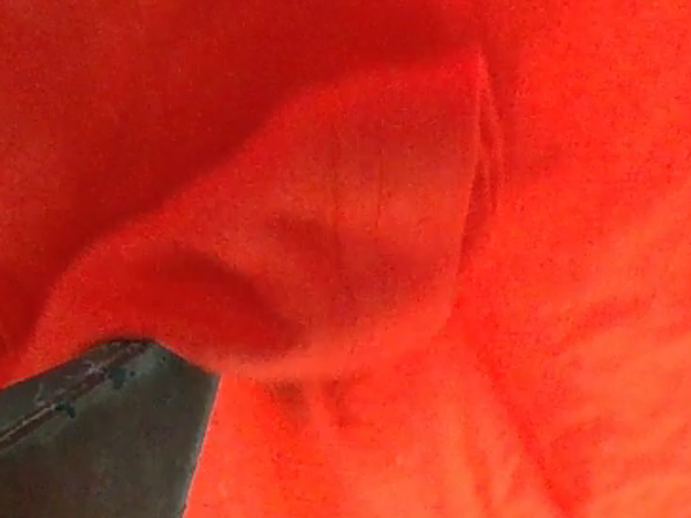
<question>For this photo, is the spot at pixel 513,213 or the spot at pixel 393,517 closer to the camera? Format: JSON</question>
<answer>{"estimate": "spot at pixel 513,213"}</answer>
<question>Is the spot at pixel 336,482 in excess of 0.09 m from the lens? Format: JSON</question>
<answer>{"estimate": true}</answer>
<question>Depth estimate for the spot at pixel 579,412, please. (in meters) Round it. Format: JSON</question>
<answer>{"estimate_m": 0.20}</answer>
